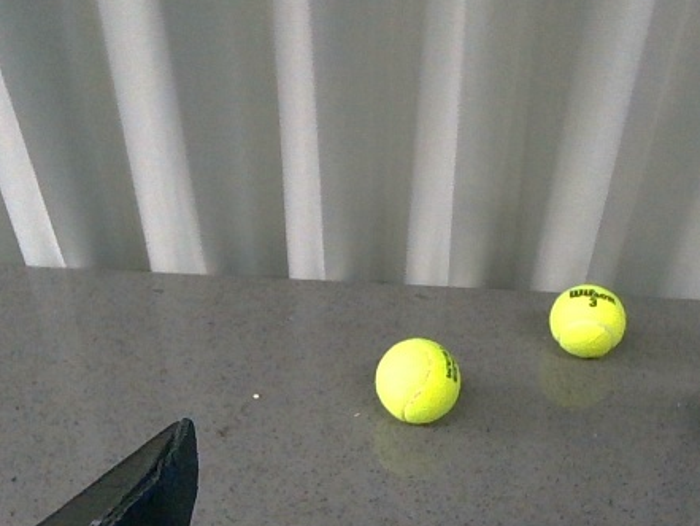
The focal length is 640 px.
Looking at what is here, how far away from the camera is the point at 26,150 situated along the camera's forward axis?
65.7 cm

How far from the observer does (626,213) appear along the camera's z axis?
0.65 m

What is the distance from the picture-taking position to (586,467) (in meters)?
0.46

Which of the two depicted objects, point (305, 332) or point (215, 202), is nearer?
point (305, 332)

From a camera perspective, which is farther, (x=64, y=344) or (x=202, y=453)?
(x=64, y=344)

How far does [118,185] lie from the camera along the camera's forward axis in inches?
27.91

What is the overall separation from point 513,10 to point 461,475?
408 millimetres

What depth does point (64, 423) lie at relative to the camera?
497 mm

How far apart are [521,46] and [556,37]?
0.03 metres

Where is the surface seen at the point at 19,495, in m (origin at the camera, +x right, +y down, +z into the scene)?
(-0.223, 0.157, 0.430)

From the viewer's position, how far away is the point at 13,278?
70.0cm

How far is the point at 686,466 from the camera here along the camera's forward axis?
46.0cm

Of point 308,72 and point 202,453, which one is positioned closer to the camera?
point 202,453

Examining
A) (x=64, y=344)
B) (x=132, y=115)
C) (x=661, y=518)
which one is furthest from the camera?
(x=132, y=115)

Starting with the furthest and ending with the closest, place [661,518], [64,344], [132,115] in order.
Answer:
[132,115] → [64,344] → [661,518]

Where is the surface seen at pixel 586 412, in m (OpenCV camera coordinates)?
(0.201, 0.126, 0.516)

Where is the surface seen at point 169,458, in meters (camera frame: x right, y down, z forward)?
(-0.025, 0.027, 0.088)

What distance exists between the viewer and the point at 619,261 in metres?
0.69

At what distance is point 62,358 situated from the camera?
22.54 inches

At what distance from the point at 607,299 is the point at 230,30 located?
0.43m

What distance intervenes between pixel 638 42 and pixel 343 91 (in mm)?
273

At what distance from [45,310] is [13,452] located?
0.21m

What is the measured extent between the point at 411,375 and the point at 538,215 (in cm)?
28.9
